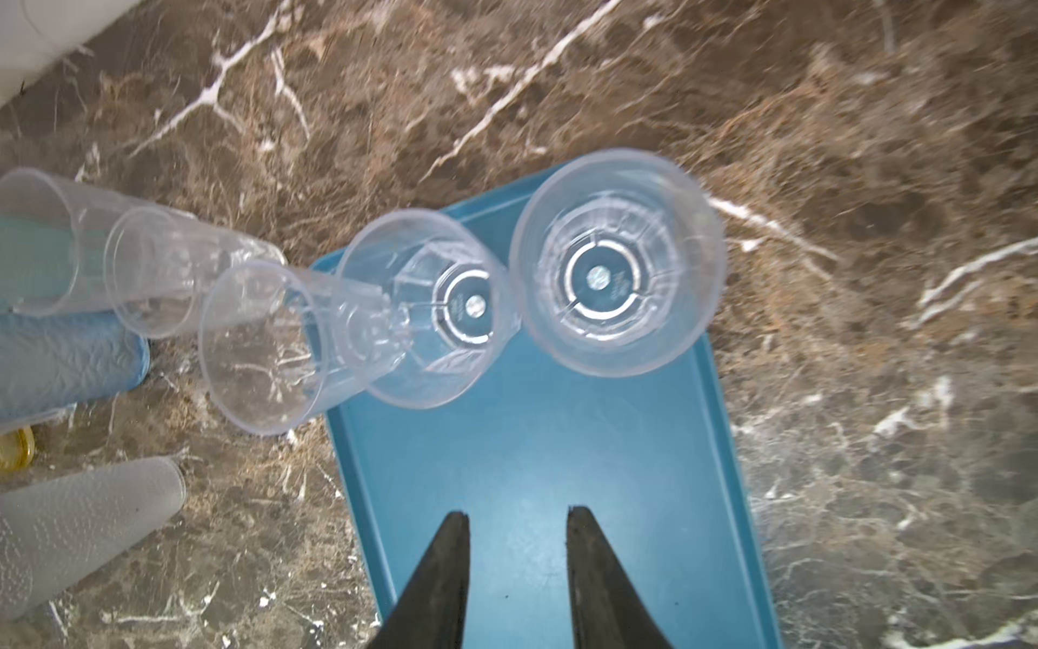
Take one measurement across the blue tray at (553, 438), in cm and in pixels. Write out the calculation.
True span ≈ 27.4 cm
Opposite edges: (365, 558), (738, 469)
Apparent span = √((738 − 365)² + (558 − 469)²) = 383 px
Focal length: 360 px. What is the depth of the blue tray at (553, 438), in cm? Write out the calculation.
Depth = focal length × true span ÷ apparent span = 360 × 27.4 ÷ 383 = 25.8 cm
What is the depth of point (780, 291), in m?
0.217
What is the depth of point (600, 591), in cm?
6.7
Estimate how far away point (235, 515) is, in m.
0.321
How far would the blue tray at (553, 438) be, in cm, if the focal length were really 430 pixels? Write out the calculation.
Depth = focal length × true span ÷ apparent span = 430 × 27.4 ÷ 383 = 30.8 cm
